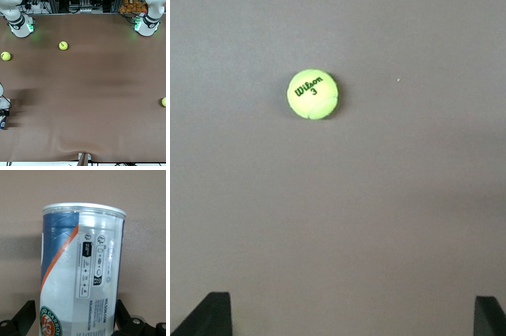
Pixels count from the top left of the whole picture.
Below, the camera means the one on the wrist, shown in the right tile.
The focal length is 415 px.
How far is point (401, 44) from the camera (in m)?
0.597
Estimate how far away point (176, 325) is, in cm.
67.0
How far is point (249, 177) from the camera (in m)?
0.629
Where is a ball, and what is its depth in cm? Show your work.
Location: (312, 94)
Edge pixels: (286, 94), (339, 94)
Span in the image = 339 - 286 = 53 px
Actual span ~ 7.0 cm
Depth = focal length * actual span / span in the image = 415 * 7.0 / 53 = 54.8 cm
